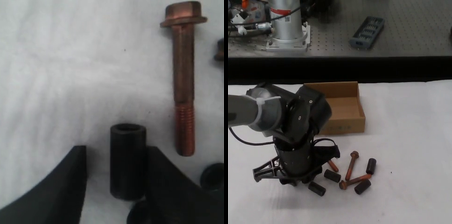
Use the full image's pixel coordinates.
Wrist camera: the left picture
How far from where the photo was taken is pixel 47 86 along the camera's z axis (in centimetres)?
11.3

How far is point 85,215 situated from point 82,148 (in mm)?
39

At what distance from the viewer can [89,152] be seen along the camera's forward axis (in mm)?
119

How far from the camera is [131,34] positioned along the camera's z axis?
0.11 meters

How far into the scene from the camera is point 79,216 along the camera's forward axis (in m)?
0.10

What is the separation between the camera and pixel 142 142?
0.350 feet

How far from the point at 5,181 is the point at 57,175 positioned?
0.05 m

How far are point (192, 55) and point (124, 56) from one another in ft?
0.11

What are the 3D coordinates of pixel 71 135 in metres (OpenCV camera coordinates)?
(-0.020, 0.012, 0.117)

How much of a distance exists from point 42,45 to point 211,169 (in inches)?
4.15

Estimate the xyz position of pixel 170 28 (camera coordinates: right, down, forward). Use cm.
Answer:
(2.9, -4.2, 11.5)

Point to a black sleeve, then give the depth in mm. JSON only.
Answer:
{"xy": [127, 159], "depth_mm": 105}

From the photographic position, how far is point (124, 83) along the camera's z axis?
0.382 feet

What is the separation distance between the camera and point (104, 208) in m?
0.12

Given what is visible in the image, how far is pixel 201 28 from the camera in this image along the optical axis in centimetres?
11.8
